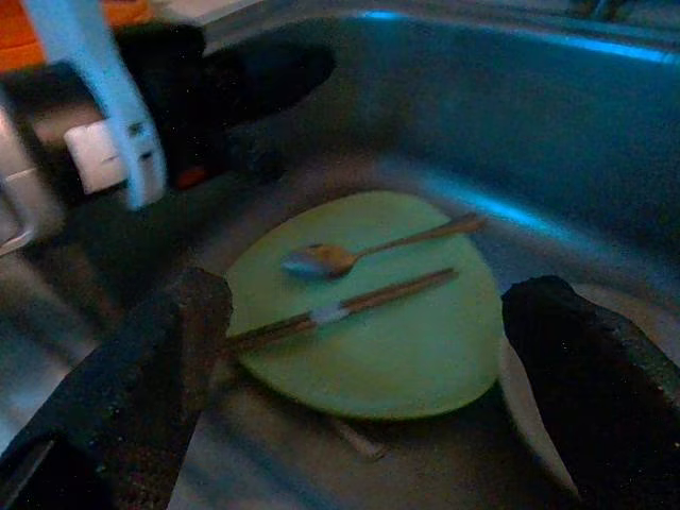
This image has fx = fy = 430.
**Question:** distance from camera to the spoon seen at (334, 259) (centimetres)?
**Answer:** Somewhere near 35.5 cm.

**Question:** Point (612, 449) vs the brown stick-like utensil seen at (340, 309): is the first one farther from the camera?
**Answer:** no

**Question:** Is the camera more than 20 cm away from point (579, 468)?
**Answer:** no

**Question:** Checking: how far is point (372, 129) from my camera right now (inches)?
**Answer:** Point (372, 129) sits about 16.8 in away.

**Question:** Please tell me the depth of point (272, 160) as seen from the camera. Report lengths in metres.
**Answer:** About 0.183 m from the camera.

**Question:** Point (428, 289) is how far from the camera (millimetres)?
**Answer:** It's roughly 345 mm from the lens.

